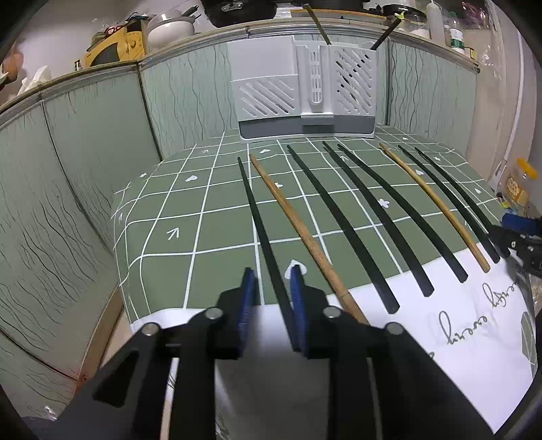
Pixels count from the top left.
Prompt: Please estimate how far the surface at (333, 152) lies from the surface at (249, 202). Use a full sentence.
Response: The actual distance between the surface at (333, 152) and the surface at (249, 202) is close to 15.0 cm.

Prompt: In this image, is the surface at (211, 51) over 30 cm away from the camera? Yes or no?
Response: yes

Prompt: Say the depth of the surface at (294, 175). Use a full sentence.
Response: Looking through the camera, the surface at (294, 175) is about 22.5 cm away.

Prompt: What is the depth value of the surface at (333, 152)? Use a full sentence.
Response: From the viewpoint of this photo, the surface at (333, 152) is 26.6 cm away.

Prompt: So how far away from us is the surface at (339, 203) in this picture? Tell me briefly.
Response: The surface at (339, 203) is at a depth of 18.1 cm.

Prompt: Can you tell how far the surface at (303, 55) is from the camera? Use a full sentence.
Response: Seen from the camera, the surface at (303, 55) lies at a depth of 23.6 cm.

